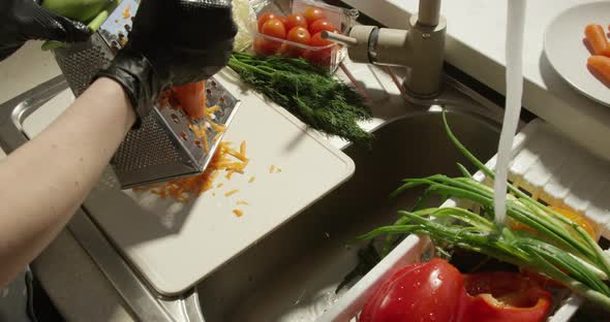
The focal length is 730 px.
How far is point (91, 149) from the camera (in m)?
0.780
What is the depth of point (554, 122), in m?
1.005
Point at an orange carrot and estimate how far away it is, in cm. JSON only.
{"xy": [192, 98], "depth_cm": 98.7}
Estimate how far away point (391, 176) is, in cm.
119.8
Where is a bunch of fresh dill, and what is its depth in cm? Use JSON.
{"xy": [306, 94], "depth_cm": 109.7}
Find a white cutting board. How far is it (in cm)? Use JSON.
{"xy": [211, 217], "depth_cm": 96.9}
